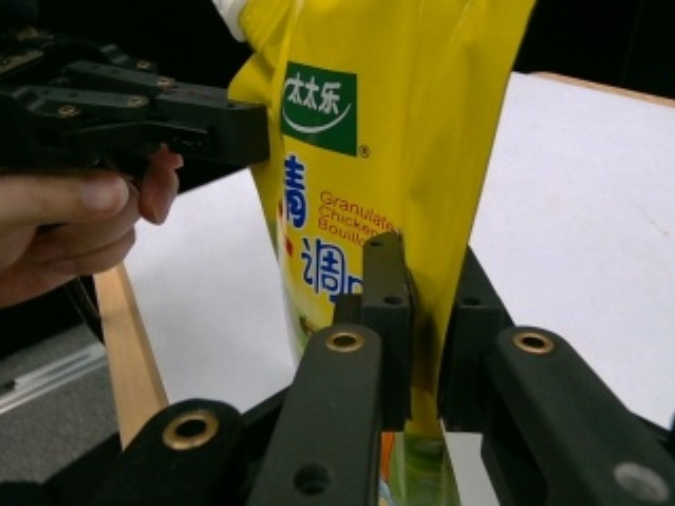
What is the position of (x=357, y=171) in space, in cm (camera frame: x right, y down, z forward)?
(0.6, -2.2, 12.6)

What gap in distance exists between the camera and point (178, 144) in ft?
0.581

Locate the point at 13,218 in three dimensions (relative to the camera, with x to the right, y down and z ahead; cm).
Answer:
(-12.7, -1.4, 18.9)

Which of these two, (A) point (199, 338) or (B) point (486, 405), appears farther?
(A) point (199, 338)

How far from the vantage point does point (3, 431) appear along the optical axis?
1.104 metres

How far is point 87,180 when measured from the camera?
0.594ft

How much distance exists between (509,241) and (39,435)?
46.09 inches

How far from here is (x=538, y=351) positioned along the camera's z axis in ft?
0.221

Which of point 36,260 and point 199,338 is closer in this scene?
point 36,260

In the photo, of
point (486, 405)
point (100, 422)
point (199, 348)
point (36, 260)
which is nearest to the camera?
point (486, 405)

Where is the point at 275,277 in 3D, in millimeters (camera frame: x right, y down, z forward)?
(-44, 18, 338)

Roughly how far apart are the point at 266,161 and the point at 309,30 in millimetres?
73

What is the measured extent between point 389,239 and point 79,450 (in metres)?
1.157

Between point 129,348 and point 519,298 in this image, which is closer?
point 519,298

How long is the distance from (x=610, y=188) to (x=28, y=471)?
1206 mm

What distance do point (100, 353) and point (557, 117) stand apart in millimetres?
1227

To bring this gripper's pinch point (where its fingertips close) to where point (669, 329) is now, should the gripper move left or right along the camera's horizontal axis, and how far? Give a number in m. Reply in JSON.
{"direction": "right", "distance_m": 0.159}

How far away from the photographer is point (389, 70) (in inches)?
3.85

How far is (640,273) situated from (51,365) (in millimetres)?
1367

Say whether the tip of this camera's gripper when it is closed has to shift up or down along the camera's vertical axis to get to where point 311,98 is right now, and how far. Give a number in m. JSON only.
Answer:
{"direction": "up", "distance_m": 0.050}

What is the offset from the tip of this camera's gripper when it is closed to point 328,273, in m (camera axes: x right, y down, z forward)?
(-0.021, 0.001, 0.052)

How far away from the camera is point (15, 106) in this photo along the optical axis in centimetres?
15.9

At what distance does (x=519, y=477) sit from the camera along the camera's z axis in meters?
0.064

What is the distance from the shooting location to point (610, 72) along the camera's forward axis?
1.303m

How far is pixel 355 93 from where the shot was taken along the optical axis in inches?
4.41

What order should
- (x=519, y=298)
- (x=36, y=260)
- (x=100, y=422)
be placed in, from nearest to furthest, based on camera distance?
(x=36, y=260)
(x=519, y=298)
(x=100, y=422)

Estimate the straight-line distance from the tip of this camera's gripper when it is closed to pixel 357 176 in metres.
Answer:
0.034
